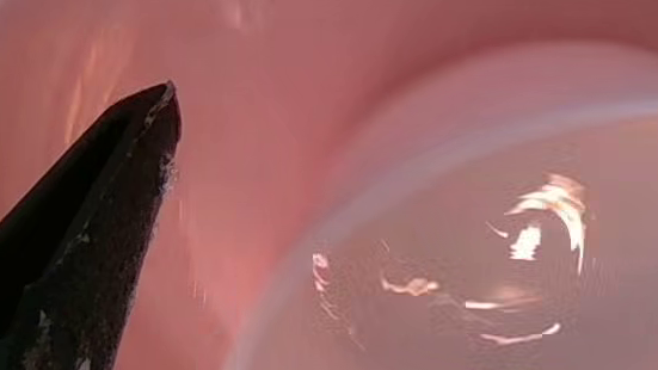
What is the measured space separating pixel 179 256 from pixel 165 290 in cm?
1.0

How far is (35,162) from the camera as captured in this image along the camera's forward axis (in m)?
0.158

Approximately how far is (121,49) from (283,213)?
4.8 cm

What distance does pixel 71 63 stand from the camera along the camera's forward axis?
0.491 feet

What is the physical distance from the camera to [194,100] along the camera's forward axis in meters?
0.155

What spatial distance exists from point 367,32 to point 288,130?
26 mm

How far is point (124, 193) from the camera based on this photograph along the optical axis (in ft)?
0.352

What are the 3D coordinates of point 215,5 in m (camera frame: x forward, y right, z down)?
(0.144, -0.021, -0.033)

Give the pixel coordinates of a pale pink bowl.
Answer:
(532, 320)

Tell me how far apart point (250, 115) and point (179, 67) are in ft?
0.054

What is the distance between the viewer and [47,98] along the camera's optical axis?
153 millimetres

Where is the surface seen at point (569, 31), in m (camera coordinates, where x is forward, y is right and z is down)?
(0.148, 0.047, -0.030)

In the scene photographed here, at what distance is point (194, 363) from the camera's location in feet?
0.627

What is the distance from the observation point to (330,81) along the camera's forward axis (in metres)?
0.154

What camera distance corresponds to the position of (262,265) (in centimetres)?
17.8
